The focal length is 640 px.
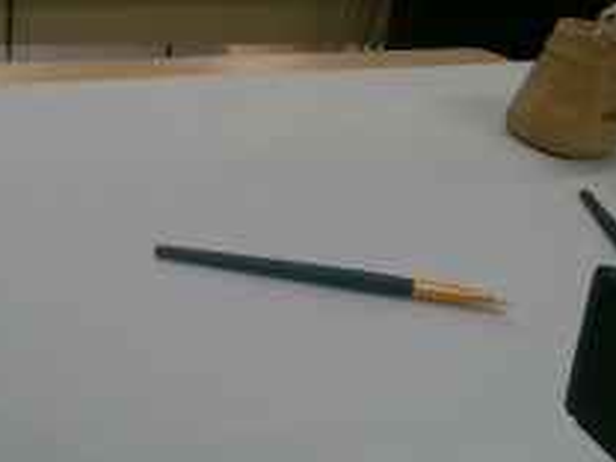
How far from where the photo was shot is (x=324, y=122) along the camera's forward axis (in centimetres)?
44.4

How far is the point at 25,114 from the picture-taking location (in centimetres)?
35.1

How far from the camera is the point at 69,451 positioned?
172 mm

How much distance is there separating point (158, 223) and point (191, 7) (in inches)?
60.53

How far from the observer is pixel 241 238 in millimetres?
292

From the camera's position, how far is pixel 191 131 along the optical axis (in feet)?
1.25

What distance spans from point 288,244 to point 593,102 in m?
0.27

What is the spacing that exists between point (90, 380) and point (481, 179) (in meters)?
0.29

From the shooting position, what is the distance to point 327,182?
0.36m

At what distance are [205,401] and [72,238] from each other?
0.10 metres

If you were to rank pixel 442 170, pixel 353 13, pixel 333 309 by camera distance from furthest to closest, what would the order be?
pixel 353 13 → pixel 442 170 → pixel 333 309

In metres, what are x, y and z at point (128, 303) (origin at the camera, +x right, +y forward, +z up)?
(-0.067, 0.234, -0.027)

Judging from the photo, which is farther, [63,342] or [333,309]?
[333,309]

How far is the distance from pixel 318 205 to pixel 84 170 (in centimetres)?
12.0

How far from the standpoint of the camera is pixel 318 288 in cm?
27.4

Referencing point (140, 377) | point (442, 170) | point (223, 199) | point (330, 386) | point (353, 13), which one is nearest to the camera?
point (140, 377)

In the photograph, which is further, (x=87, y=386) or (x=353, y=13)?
(x=353, y=13)

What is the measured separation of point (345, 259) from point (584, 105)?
24.9cm

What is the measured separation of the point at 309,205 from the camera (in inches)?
13.23

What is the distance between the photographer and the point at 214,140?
380 millimetres

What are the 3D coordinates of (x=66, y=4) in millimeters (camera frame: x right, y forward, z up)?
(-578, 1499, 548)

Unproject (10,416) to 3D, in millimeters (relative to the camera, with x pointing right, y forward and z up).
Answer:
(-88, 176, -55)

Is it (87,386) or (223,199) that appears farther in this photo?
(223,199)
